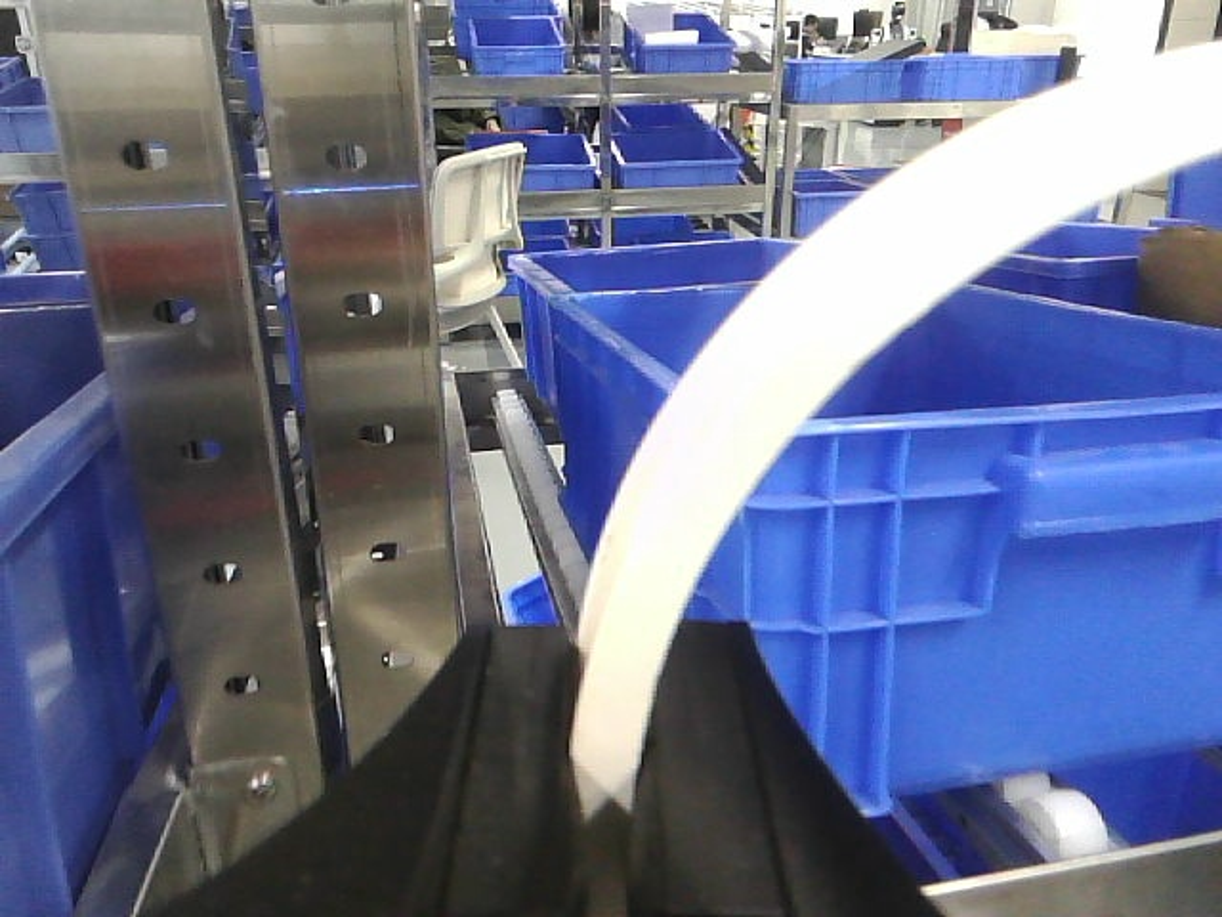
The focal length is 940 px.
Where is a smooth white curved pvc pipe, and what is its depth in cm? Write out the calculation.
Location: (820, 325)
Edges: (582, 666), (1124, 67)
Apparent span = √((1124 − 582)² + (666 − 67)²) = 808 px
Actual span ≈ 7.4 cm
Distance = focal length × actual span ÷ apparent span = 940 × 7.4 ÷ 808 = 8.6 cm
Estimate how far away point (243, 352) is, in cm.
30.7
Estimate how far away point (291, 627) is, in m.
0.329
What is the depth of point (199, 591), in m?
0.323
